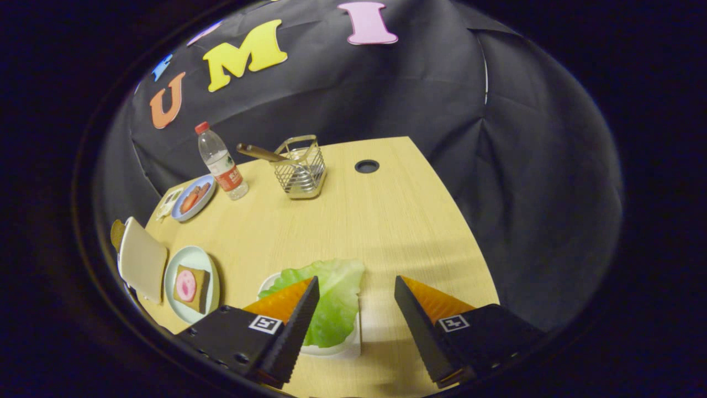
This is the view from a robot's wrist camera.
[INFO] nearer item, the point at column 433, row 102 vs the table at pixel column 386, row 221: the table at pixel column 386, row 221
[INFO] the point at column 368, row 136/the point at column 395, row 90 farther from lens: the point at column 368, row 136
[INFO] farther from lens, the point at column 443, row 263 or the point at column 226, row 135: the point at column 226, row 135
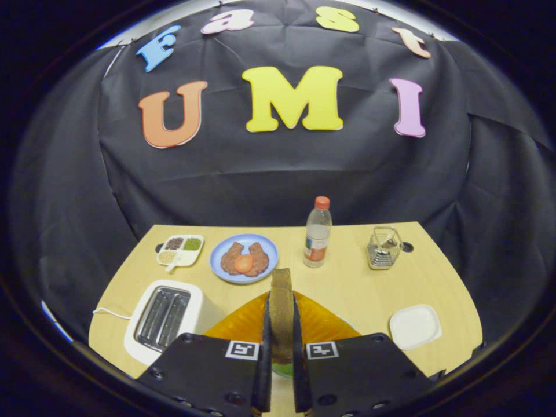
[INFO] nearer item, the translucent orange plate at pixel column 322, row 324 vs the small white divided tray at pixel column 179, row 251: the translucent orange plate
[INFO] the white two-slot toaster at pixel column 166, row 318/the round blue plate at pixel column 218, row 260 farther from lens: the round blue plate
[INFO] farther from lens, the small white square dish at pixel column 415, row 326 or the point at column 386, row 109: the point at column 386, row 109
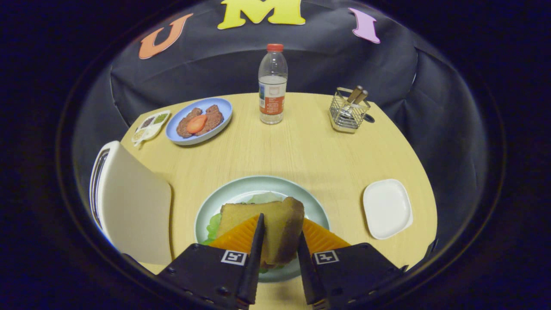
[INFO] nearer item, the pale green plate at pixel column 241, row 183 vs the blue plate at pixel column 199, row 120: the pale green plate
[INFO] the point at column 265, row 240/the small white tray at pixel column 386, row 207 farther from lens: the small white tray at pixel column 386, row 207
[INFO] farther from lens, the point at column 308, row 185 or the point at column 297, row 119: the point at column 297, row 119
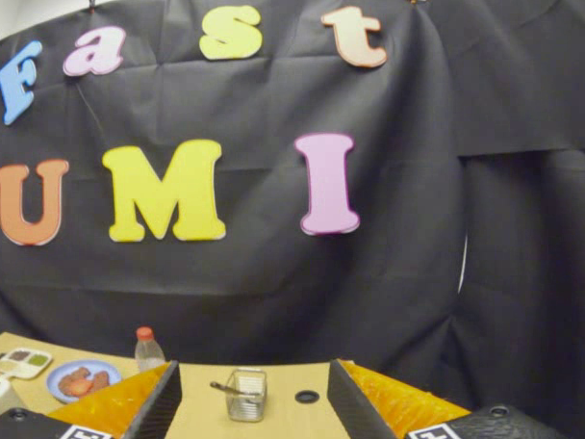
[INFO] nearer item, the small bottle at pixel column 147, row 348 vs the black cloth wall at pixel column 228, row 279: the small bottle
[INFO] the blue plate at pixel column 60, row 383/the point at column 418, row 197 farther from lens: the point at column 418, row 197
[INFO] farther from lens, the point at column 482, row 261 or the point at column 304, row 405: the point at column 482, row 261
